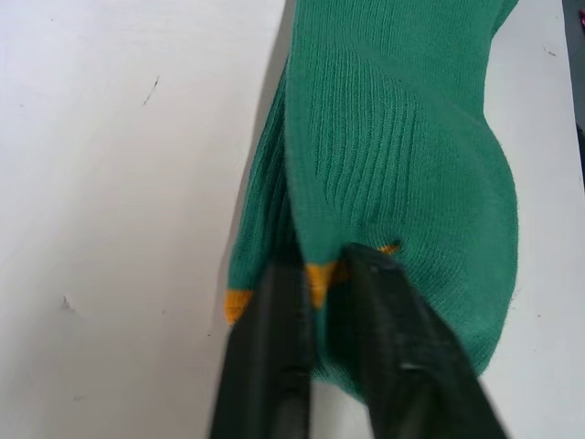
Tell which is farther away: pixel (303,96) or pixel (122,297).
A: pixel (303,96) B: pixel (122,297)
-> A
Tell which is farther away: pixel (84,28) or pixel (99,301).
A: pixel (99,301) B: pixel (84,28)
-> B
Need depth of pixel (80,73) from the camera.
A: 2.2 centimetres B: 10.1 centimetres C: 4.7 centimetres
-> B
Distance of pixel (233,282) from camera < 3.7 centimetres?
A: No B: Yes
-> A
